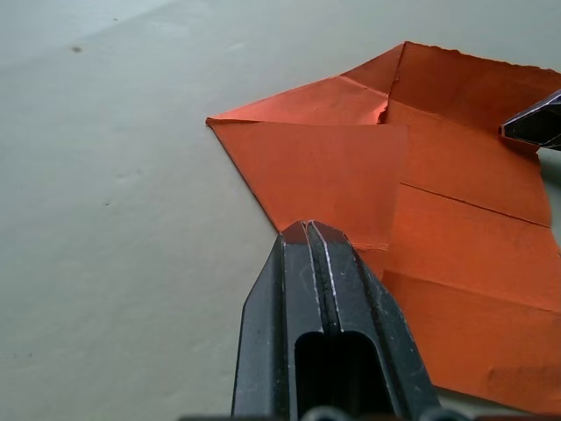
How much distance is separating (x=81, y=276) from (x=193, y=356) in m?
0.040

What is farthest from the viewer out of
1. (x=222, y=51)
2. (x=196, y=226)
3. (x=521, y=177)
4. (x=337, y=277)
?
(x=222, y=51)

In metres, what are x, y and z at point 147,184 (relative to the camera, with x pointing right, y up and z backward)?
(-0.046, 0.008, -0.118)

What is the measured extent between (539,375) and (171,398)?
0.323 ft

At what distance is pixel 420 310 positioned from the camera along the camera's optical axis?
9.6 cm

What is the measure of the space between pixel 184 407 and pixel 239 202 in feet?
0.204

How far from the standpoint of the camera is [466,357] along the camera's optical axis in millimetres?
92

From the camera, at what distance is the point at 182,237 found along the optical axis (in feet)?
0.358

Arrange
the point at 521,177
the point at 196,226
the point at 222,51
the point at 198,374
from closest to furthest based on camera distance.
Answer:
the point at 198,374
the point at 196,226
the point at 521,177
the point at 222,51

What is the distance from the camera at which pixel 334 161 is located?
0.121 meters

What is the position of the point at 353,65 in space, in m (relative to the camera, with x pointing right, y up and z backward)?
(0.038, 0.075, -0.181)

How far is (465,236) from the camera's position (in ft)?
0.382

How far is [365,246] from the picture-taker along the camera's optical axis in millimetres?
102

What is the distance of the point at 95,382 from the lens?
8.2cm

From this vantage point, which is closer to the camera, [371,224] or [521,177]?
[371,224]

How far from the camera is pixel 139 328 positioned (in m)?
0.091

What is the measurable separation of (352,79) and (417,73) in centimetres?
2.9

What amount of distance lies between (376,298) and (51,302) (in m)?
0.084

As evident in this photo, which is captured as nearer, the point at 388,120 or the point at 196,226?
the point at 196,226

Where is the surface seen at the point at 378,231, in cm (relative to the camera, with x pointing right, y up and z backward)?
(3.0, -0.7, -10.6)

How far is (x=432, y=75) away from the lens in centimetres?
15.3

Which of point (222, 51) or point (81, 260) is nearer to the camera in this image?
point (81, 260)

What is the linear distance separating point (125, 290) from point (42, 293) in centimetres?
2.1
